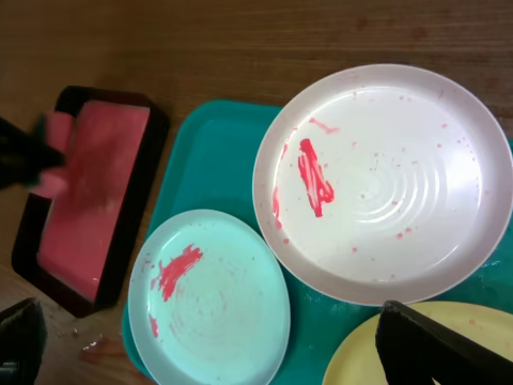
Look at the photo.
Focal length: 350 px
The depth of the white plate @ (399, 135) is 27.2 centimetres.
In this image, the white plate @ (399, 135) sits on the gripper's right.
